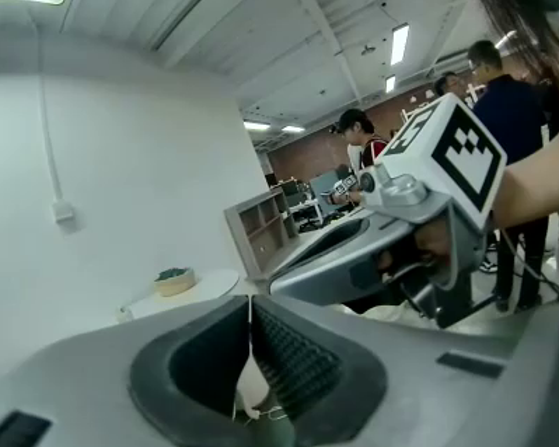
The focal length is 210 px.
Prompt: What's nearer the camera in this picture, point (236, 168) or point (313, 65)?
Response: point (236, 168)

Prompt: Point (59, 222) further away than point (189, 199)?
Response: No

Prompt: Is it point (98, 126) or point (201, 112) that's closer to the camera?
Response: point (98, 126)

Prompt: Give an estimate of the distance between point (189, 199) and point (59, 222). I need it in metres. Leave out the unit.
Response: 0.86

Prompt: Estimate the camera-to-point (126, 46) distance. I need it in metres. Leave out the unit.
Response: 1.05

